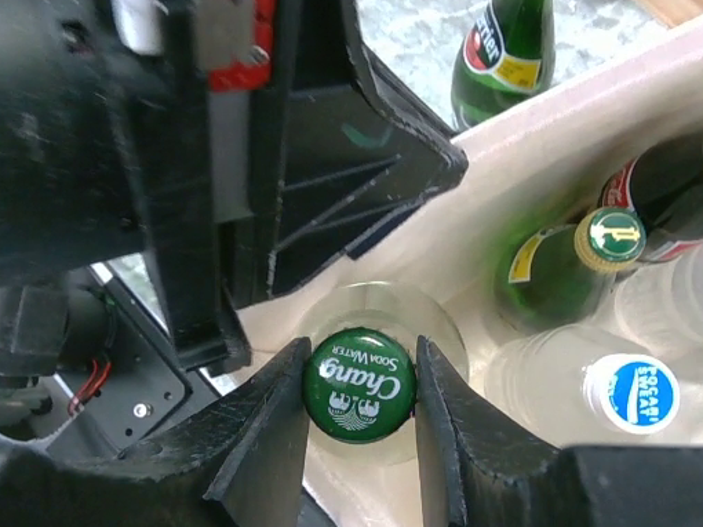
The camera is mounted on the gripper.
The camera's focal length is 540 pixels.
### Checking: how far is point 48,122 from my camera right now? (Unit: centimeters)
About 8.0 centimeters

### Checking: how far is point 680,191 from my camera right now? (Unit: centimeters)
About 24.5 centimeters

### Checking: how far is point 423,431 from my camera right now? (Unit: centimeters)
About 8.3 centimeters

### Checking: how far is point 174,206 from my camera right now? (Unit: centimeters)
About 8.5 centimeters

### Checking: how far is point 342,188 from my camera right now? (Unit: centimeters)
About 14.1 centimeters

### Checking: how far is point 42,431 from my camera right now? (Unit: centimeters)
About 43.8 centimeters

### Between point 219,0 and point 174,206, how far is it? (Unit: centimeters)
About 3.3 centimeters

